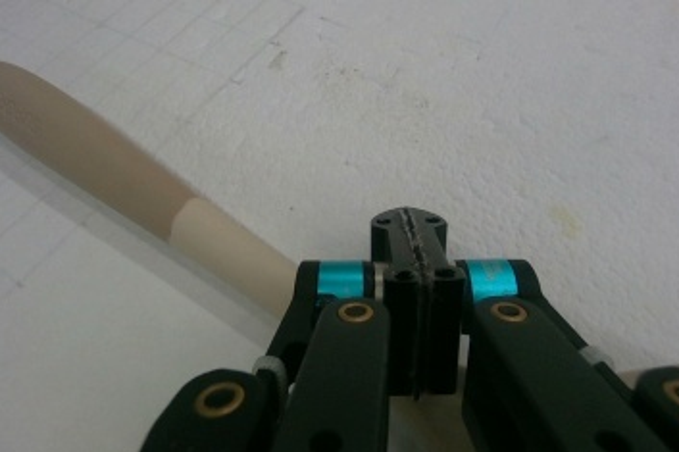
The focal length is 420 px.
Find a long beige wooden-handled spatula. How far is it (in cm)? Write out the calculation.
Location: (37, 116)
Edge pixels: (113, 207), (147, 156)
Size in the image = √((147 − 113)² + (207 − 156)²) = 61 px
Physical size ≈ 1.9 cm
Distance = focal length × physical size / size in the image = 420 × 1.9 / 61 = 13.1 cm
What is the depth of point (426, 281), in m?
0.076
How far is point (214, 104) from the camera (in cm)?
15.0
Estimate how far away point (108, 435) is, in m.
0.098
